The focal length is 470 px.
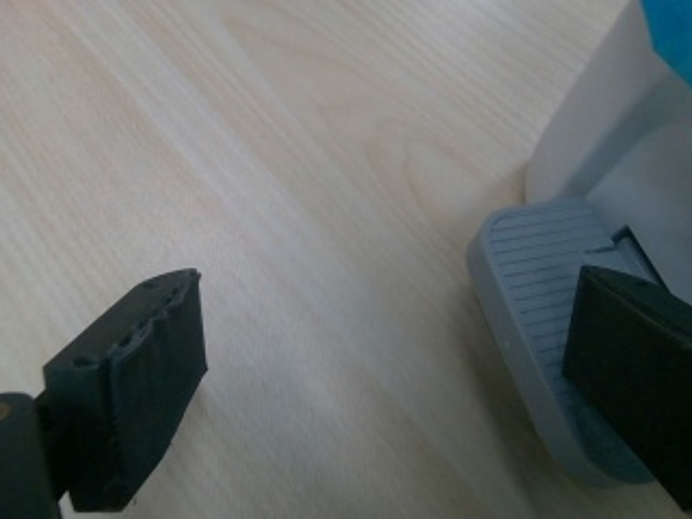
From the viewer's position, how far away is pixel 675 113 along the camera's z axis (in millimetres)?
101

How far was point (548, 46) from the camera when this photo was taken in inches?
8.64

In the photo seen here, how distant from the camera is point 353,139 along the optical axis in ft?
0.541

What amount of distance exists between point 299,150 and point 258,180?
19 millimetres

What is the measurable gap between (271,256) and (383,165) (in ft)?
0.175

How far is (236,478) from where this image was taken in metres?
0.105

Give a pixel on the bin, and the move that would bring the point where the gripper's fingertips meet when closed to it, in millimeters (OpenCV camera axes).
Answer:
(682, 163), offset (65, -27, -11)

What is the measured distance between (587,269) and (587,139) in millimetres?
55

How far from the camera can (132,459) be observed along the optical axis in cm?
6.4

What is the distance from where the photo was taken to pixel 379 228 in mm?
148

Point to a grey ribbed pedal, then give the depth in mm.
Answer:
(533,314), 96 mm

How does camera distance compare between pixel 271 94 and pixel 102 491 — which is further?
pixel 271 94

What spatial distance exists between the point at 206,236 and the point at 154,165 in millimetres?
31

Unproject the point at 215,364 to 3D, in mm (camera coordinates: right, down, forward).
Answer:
(-33, 26, 117)

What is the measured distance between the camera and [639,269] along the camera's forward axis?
0.100m

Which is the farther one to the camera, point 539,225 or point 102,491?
point 539,225

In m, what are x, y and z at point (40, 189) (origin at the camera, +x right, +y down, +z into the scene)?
(-0.087, -0.020, 0.132)

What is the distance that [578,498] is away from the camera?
0.386ft

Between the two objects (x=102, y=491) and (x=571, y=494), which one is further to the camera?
(x=571, y=494)
